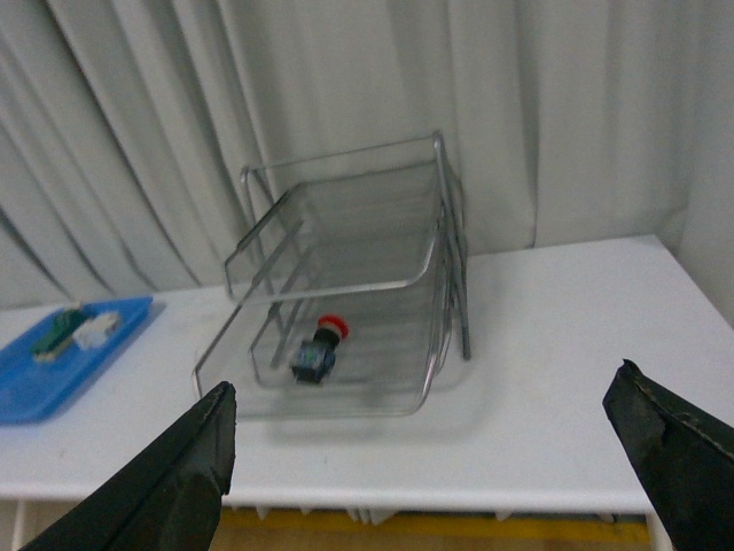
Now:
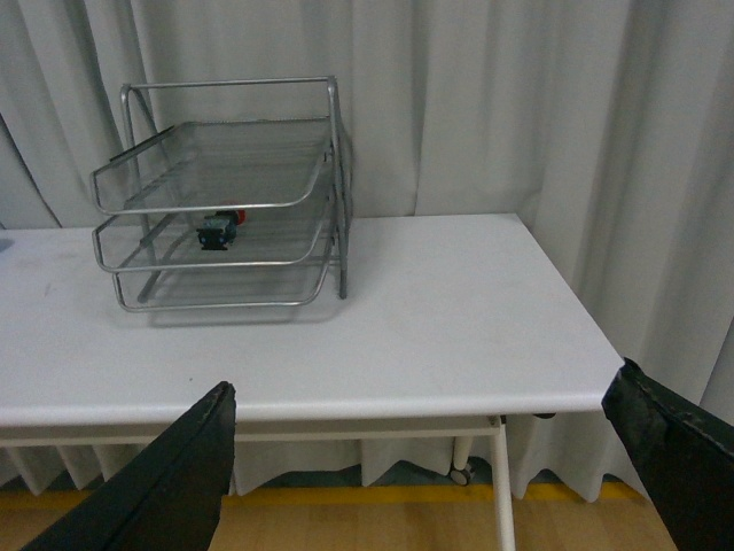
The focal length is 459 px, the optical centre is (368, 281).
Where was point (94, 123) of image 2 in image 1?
[219, 197]
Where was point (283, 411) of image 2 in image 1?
[418, 499]
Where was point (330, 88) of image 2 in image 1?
[436, 144]
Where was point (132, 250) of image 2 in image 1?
[262, 322]
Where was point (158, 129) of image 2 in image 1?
[275, 198]
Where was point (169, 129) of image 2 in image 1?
[284, 195]
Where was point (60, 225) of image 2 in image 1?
[198, 283]
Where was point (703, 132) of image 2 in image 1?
out of view
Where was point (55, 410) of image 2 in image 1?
hidden
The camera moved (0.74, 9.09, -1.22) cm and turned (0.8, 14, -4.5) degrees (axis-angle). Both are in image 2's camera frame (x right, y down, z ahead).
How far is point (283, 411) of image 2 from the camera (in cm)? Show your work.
In image 1: (418, 499)
Lens distortion: small
Corrected for the turn = (418, 499) rotated by (-0.8, -14, 4.5) degrees = (287, 508)
Shift in y = 508 − 411 = 97 px
Pixels from centre = 508 − 281 = 227 px
Depth = (focal length × move down − pixels from centre × move ahead) ÷ shift = (459 × 9.09 − 227 × (-1.22)) ÷ 97 = (4172.31 − (-276.94)) ÷ 97 = 4449.25 ÷ 97 = 45.9 cm
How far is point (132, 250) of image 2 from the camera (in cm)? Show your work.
In image 1: (262, 322)
Lens distortion: small
Corrected for the turn = (262, 322) rotated by (-0.8, -14, 4.5) degrees = (130, 319)
Shift in y = 319 − 250 = 69 px
Pixels from centre = 319 − 281 = 38 px
Depth = (focal length × move down − pixels from centre × move ahead) ÷ shift = (459 × 9.09 − 38 × (-1.22)) ÷ 69 = (4172.31 − (-46.36)) ÷ 69 = 4218.67 ÷ 69 = 61.1 cm
